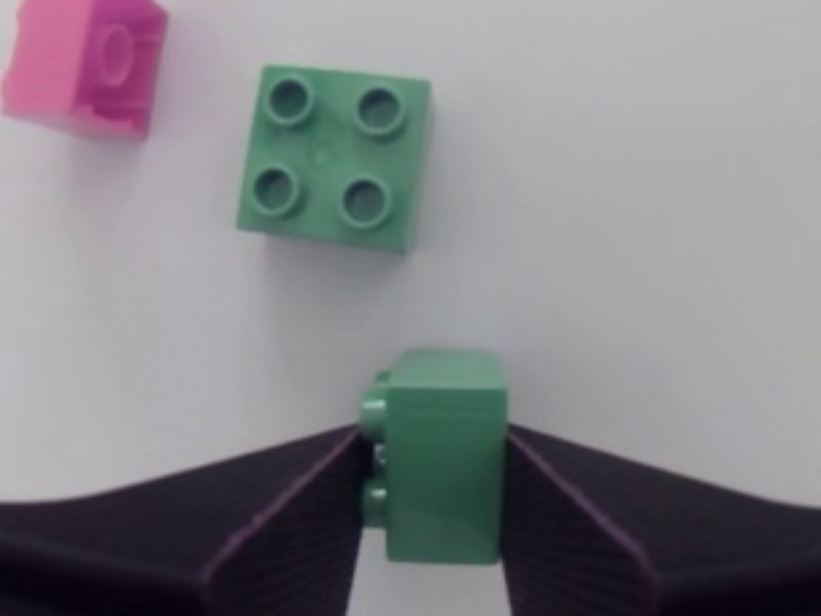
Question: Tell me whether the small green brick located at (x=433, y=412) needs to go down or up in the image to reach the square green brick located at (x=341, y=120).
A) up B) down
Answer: A) up

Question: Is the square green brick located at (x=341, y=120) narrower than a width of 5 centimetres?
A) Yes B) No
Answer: A) Yes

